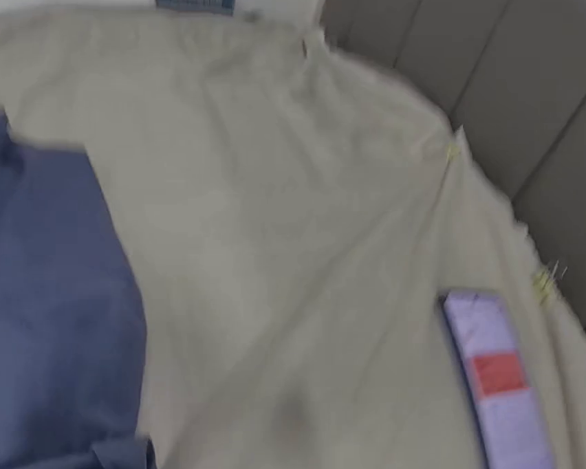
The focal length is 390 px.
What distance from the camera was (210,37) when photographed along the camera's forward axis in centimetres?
59.5

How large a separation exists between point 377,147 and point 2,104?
16.11 inches

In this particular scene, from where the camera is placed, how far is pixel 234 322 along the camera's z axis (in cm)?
23.0

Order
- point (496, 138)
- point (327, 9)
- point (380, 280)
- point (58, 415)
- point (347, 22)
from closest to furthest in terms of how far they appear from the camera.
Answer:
point (58, 415) → point (380, 280) → point (496, 138) → point (347, 22) → point (327, 9)

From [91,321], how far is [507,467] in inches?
11.53

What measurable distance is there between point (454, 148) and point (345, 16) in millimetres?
413

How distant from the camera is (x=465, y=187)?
42.3 cm

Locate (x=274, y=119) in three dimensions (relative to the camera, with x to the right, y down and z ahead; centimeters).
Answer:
(-1.6, -12.6, 42.2)

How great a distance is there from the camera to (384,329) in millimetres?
267

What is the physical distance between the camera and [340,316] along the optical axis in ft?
0.853

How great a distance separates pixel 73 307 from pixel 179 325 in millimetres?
63

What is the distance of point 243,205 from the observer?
306 mm

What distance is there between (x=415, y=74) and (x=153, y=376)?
560 mm

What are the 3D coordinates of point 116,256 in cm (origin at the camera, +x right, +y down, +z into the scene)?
(-10.6, 1.1, 22.0)

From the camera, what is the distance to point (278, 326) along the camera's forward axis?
239 mm

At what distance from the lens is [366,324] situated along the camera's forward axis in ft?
0.864

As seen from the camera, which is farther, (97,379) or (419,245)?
(419,245)

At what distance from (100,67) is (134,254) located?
31.6 cm

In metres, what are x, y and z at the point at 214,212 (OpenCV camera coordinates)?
(-0.058, -0.017, 0.291)

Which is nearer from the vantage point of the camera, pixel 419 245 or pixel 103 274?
pixel 103 274

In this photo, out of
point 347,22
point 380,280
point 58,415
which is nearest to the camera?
point 58,415

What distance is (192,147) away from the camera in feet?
1.123

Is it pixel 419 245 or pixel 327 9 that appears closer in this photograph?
pixel 419 245
